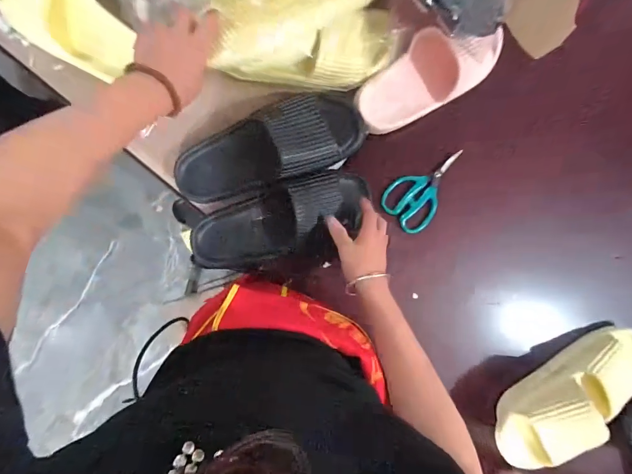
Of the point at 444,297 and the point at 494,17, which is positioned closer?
the point at 494,17

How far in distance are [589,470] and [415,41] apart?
0.803 metres

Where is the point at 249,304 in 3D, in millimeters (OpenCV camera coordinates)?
(-78, 78, 380)

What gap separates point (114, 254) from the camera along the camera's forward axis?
3.857ft

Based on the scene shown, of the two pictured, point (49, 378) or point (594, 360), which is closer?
point (594, 360)

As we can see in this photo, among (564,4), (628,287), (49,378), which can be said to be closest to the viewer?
(564,4)

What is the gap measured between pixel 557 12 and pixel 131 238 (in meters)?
1.304

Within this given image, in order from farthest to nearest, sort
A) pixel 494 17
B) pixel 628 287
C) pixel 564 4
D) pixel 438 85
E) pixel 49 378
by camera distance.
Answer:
1. pixel 49 378
2. pixel 628 287
3. pixel 564 4
4. pixel 438 85
5. pixel 494 17

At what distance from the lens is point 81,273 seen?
1203 millimetres

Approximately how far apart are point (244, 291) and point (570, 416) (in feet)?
1.569

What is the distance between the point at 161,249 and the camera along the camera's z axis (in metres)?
1.213

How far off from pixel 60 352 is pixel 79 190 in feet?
3.736

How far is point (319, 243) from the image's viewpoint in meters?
0.517

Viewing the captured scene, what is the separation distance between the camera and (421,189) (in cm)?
52.5

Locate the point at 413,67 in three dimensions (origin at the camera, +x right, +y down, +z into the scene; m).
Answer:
(0.147, -0.254, 0.492)

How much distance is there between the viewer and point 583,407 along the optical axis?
1.470 feet

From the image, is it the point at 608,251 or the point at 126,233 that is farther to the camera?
the point at 126,233

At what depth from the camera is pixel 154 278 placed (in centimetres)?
121.2

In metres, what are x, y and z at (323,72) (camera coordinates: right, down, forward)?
(0.010, -0.228, 0.453)

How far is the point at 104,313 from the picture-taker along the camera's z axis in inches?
45.64

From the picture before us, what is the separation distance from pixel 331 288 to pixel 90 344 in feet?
3.452

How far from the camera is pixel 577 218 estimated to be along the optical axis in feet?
2.954

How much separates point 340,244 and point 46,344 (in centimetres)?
122.8
